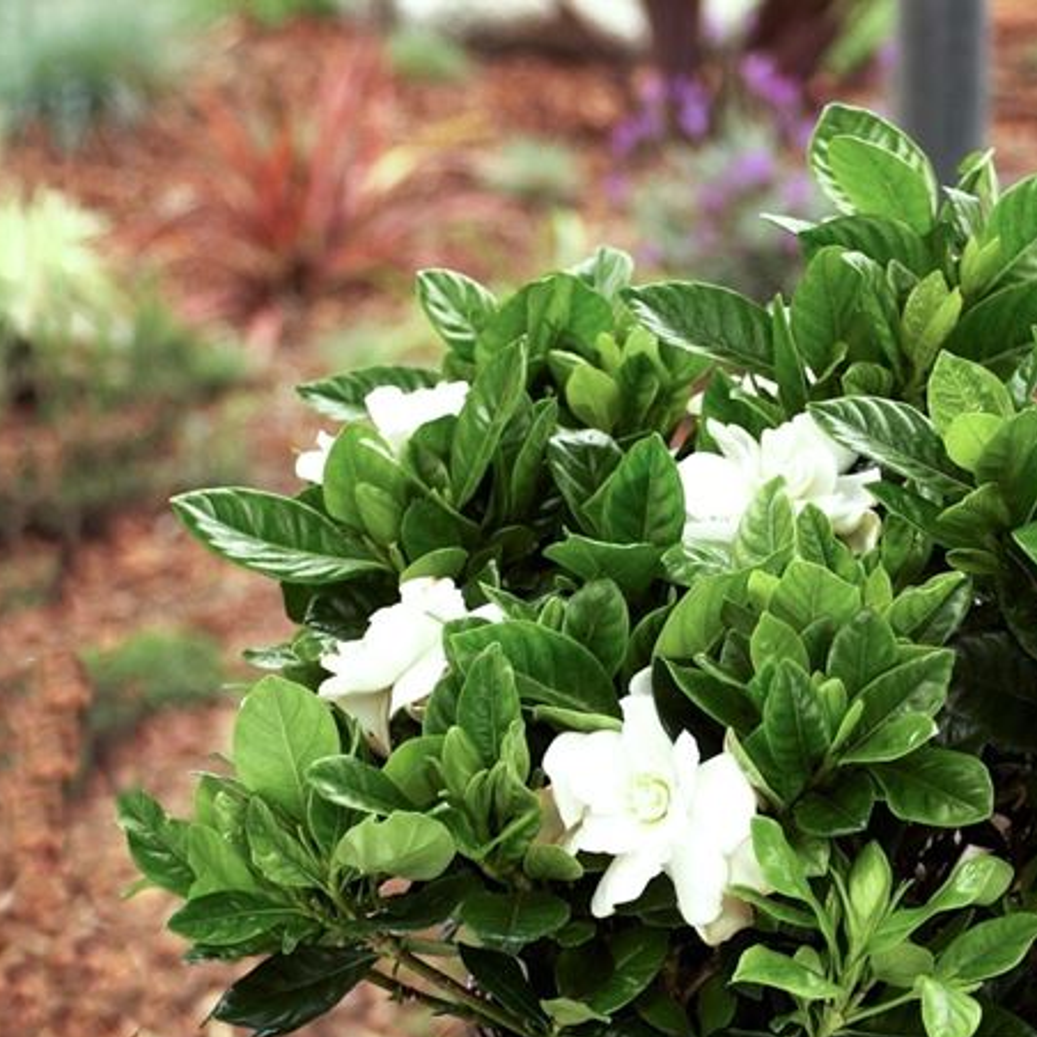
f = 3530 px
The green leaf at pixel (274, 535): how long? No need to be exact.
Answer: 72 mm
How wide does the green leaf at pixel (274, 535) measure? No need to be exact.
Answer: 26 mm
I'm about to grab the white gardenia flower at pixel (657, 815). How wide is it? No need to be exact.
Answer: 76 mm
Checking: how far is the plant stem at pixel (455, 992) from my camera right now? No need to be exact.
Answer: 1143 mm
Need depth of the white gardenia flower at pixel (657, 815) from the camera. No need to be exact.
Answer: 1069 mm
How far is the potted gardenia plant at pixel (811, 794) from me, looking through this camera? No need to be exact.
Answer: 1089 mm
